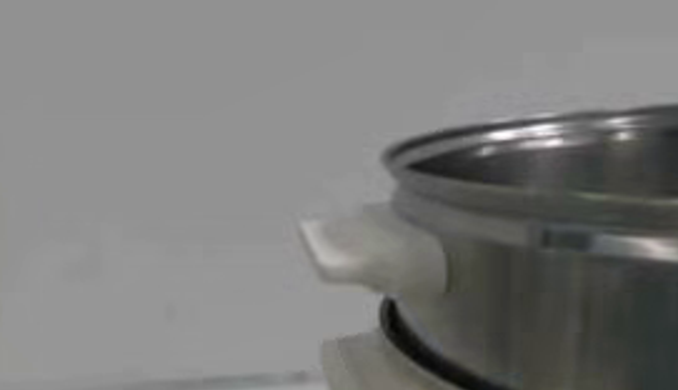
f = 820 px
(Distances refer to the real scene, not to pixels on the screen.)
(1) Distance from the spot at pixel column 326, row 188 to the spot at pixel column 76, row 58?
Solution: 21.8 cm.
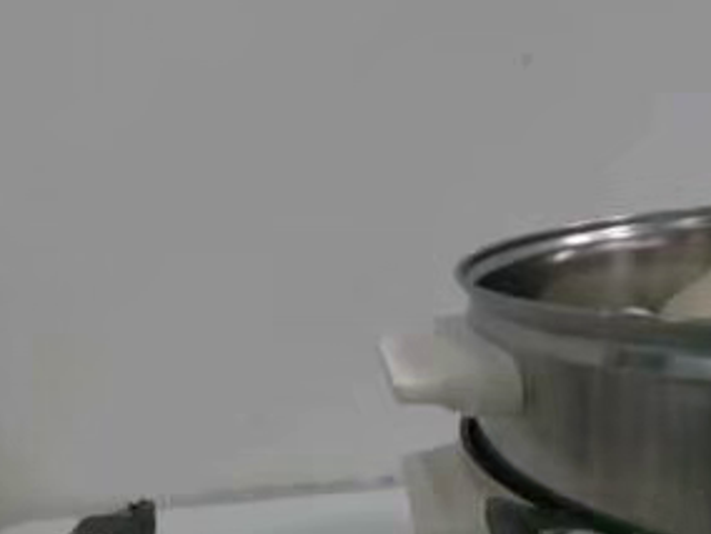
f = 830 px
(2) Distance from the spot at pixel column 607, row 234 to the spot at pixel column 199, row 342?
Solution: 34.0 cm.
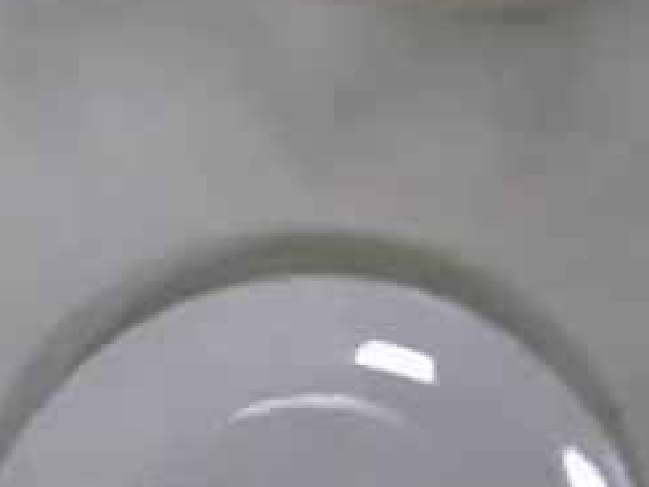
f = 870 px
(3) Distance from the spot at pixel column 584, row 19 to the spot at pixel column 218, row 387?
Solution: 25.4 cm.
